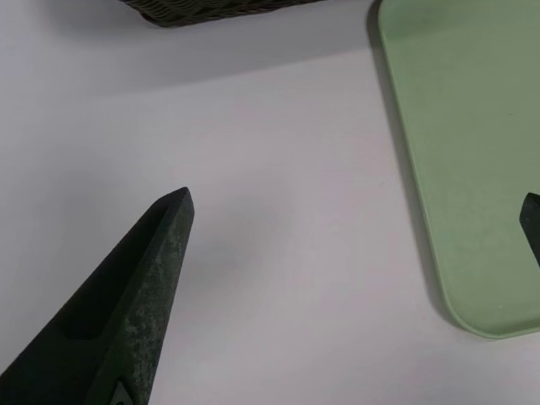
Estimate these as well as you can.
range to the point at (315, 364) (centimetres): 29
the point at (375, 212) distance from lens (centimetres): 31
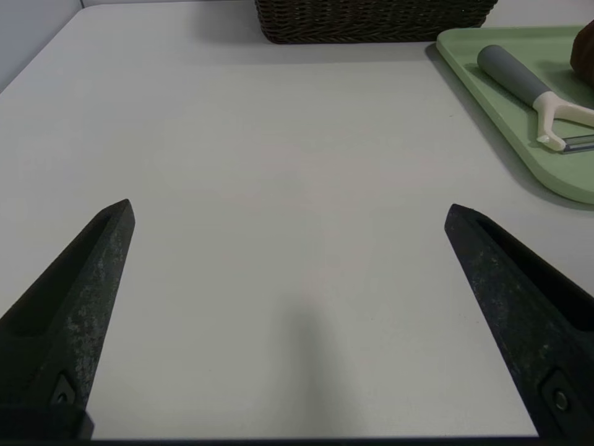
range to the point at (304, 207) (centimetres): 25
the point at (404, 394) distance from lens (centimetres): 17
